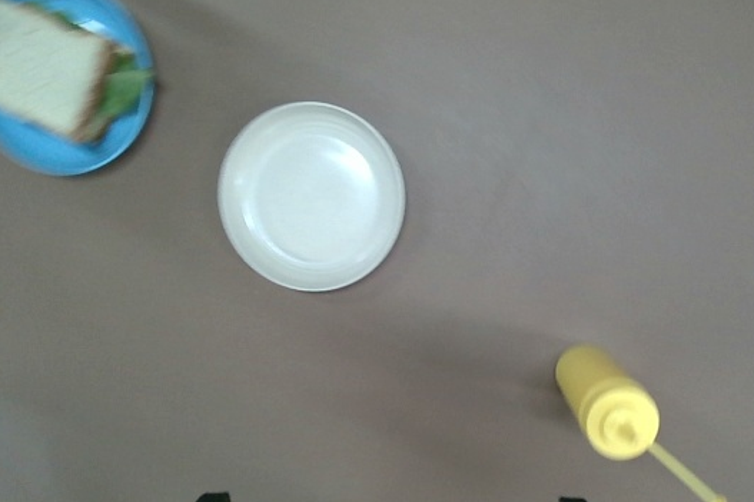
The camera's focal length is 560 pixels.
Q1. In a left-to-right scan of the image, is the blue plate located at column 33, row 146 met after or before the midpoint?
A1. before

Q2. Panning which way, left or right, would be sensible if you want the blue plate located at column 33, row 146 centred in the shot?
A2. left

